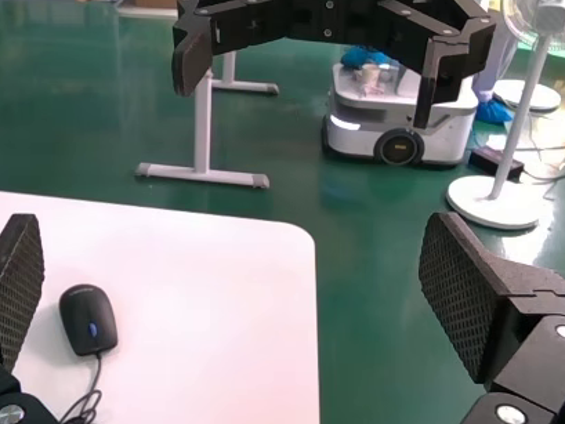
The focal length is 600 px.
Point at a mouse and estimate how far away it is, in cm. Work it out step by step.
Pixel: (84, 304)
Endpoints: (77, 286), (99, 352)
Apparent size = √((99 - 77)² + (352 - 286)²) = 70 px
True size ≈ 7.3 cm
Depth = focal length × true size / apparent size = 600 × 7.3 / 70 = 62.6 cm
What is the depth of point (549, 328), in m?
0.106
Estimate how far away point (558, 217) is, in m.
1.729
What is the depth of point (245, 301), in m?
0.707
